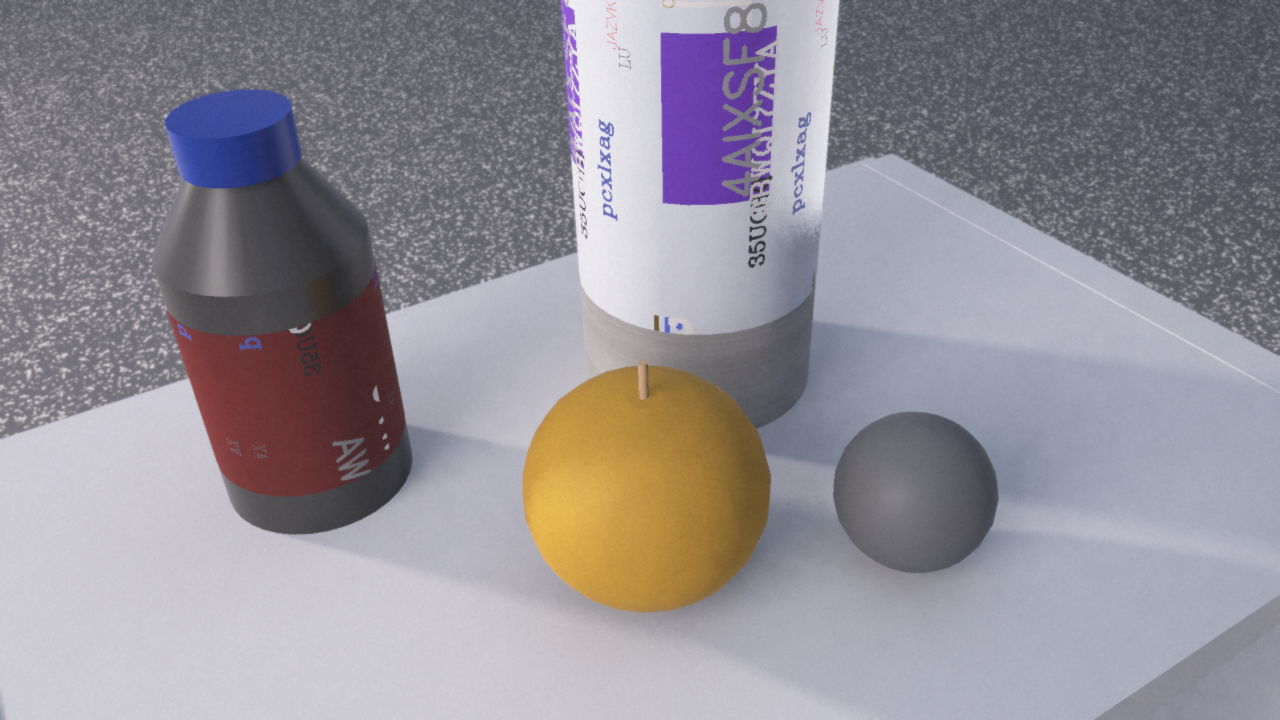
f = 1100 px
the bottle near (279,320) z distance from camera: 27.5 cm.
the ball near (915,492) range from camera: 27.3 cm.
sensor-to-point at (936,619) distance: 28.5 cm.
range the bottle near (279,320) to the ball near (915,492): 16.5 cm.
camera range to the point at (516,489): 33.0 cm.
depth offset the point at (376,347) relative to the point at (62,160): -167.3 cm.
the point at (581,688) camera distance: 27.1 cm.
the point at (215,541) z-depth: 31.5 cm.
